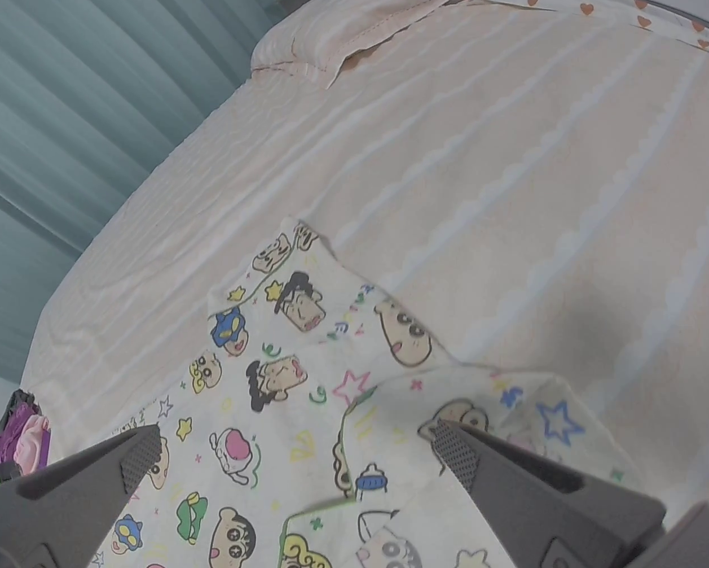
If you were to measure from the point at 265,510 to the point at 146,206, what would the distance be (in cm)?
86.0

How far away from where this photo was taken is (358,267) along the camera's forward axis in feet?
0.843

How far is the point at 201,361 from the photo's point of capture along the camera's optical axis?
257 millimetres

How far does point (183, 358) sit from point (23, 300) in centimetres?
196.4

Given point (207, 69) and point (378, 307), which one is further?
point (207, 69)

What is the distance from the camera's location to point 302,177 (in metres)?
0.362

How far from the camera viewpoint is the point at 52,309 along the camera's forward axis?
821 millimetres

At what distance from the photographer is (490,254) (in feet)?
0.693

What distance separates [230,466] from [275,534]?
0.069m

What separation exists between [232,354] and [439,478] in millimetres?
203

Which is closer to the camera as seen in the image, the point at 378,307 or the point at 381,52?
the point at 378,307

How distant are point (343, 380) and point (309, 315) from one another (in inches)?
2.80

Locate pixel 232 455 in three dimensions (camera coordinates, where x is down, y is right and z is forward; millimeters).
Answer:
(144, -96, 206)

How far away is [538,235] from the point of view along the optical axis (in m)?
0.200

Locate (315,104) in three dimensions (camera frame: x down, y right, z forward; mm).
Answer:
(-319, -58, 470)

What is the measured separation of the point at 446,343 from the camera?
195 millimetres

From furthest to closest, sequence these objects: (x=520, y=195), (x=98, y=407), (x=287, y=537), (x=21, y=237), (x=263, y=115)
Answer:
(x=21, y=237) > (x=263, y=115) > (x=98, y=407) > (x=520, y=195) > (x=287, y=537)

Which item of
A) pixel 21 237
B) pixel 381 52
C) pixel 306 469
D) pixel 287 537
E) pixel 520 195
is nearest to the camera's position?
pixel 287 537

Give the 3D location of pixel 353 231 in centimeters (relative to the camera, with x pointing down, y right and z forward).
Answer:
(-4.9, 0.0, 27.8)

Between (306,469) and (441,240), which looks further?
(441,240)

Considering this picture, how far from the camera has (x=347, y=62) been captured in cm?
51.0

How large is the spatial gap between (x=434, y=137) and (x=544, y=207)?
0.144 meters

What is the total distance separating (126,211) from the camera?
0.847 m
